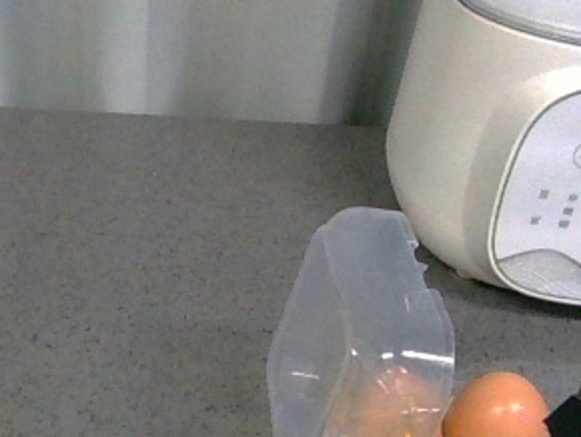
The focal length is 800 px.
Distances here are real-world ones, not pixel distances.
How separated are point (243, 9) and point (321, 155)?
0.138m

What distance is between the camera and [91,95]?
2.294ft

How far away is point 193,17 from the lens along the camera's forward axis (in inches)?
26.46

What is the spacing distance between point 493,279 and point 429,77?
0.408 ft

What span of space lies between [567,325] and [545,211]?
0.286 feet

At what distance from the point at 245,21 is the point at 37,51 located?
0.595 feet

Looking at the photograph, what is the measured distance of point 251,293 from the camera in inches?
19.14

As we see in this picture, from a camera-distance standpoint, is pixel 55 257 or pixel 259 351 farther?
pixel 55 257

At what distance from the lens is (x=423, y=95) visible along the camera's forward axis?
50.3 centimetres

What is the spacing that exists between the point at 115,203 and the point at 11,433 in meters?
0.229

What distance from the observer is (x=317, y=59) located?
0.699 meters

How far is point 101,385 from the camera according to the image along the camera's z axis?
39.7 cm

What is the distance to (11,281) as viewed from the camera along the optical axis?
0.462m

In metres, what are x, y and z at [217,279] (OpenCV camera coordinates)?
(-0.046, 0.038, 0.494)

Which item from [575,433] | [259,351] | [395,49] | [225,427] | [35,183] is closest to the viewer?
[575,433]

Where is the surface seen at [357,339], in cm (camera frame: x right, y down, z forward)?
(2.0, 3.7, 25.1)

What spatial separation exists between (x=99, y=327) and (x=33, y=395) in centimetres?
6.3

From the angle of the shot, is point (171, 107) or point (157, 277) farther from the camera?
point (171, 107)

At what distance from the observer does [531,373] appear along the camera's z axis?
0.461 m

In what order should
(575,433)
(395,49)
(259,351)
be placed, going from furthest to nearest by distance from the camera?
1. (395,49)
2. (259,351)
3. (575,433)

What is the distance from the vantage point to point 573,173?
443 millimetres

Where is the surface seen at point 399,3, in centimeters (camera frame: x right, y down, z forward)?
(8.7, -17.6, 68.1)

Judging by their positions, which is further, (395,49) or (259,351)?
(395,49)
